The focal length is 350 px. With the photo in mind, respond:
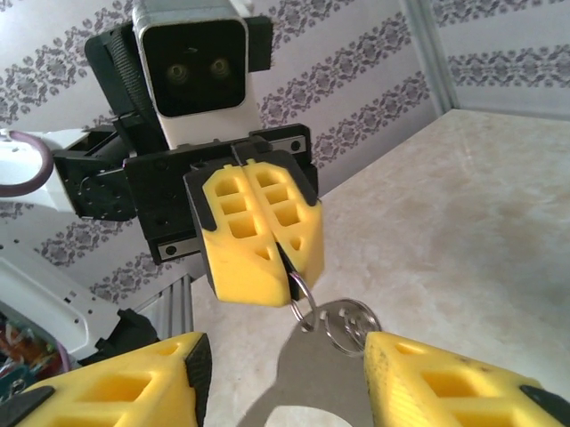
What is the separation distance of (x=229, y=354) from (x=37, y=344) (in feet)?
1.737

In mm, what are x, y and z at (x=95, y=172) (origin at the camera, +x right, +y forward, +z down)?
(-141, 258, -34)

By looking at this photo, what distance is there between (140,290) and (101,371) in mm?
782

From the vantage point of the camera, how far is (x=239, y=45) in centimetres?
14.7

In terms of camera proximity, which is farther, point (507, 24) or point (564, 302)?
point (507, 24)

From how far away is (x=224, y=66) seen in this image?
15.2 cm

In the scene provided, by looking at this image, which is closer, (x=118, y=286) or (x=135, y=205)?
(x=135, y=205)

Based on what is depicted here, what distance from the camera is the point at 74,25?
591 mm

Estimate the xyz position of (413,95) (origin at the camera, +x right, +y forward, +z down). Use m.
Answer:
(0.298, 0.808, -0.282)

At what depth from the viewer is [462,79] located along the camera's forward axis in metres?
0.753

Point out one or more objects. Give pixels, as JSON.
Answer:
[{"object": "small split ring", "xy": [300, 292]}, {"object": "round disc", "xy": [349, 322]}]

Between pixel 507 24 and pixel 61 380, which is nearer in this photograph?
pixel 61 380

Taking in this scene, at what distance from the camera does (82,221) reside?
70.1 cm

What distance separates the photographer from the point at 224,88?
0.160 metres

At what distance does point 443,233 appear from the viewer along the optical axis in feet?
1.633

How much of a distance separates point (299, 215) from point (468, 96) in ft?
2.585

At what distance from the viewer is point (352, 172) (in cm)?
83.3

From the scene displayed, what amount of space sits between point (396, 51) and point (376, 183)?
1.015ft
